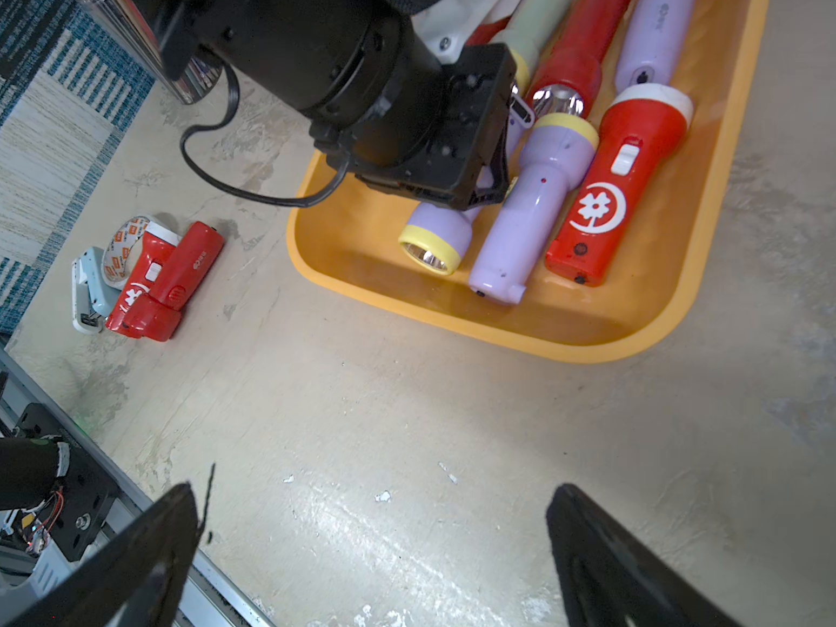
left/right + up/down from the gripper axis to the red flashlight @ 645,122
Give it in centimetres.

It's 17.0 centimetres to the right and 8.1 centimetres up in the gripper's frame.

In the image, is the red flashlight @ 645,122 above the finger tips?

Yes.

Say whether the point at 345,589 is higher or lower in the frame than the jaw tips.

The point at 345,589 is lower in the frame.

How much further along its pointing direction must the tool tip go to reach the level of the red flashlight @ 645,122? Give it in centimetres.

19.2 centimetres more.

